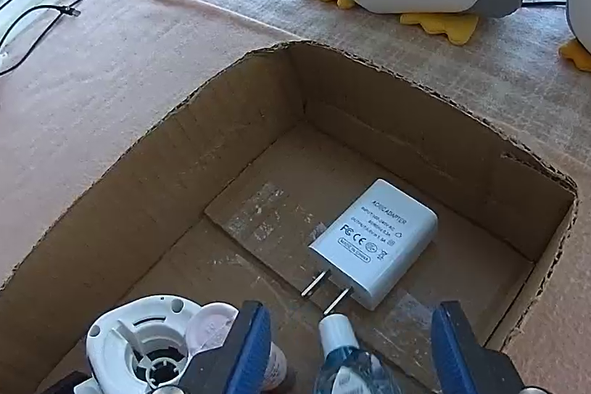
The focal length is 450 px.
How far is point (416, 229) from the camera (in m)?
0.18
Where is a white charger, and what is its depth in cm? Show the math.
Location: (377, 238)
Edge pixels: (332, 224), (397, 279)
Apparent size = sqrt((397 - 332)^2 + (279 - 224)^2) = 85 px
Physical size ≈ 3.6 cm
Distance = focal length * physical size / apparent size = 450 * 3.6 / 85 = 19.1 cm
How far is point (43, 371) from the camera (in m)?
0.19
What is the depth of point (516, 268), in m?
0.20
